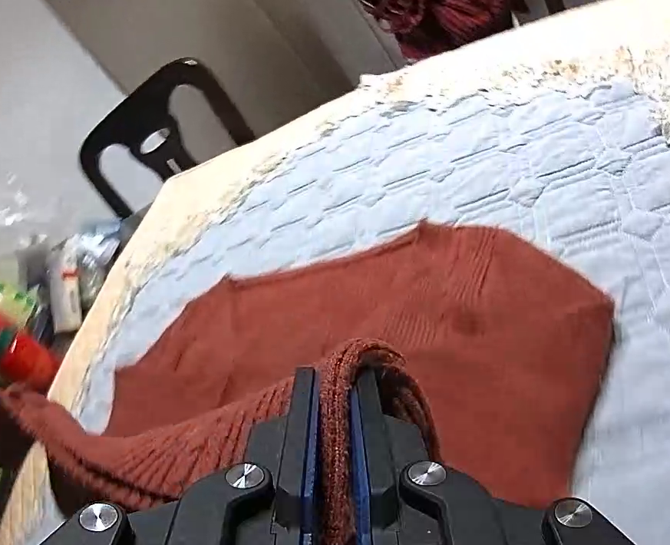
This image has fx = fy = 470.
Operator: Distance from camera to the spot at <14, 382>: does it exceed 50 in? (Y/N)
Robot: N
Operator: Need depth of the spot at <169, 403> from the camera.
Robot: 13.5 in
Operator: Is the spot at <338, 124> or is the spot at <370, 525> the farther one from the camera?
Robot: the spot at <338, 124>
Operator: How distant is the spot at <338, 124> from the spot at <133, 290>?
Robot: 12.9 in
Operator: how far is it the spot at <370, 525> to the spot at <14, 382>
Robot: 25.5 in
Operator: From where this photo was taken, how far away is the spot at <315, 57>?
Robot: 42.8 in
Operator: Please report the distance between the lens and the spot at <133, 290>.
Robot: 22.2 in
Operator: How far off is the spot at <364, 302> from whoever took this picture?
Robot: 11.9 in
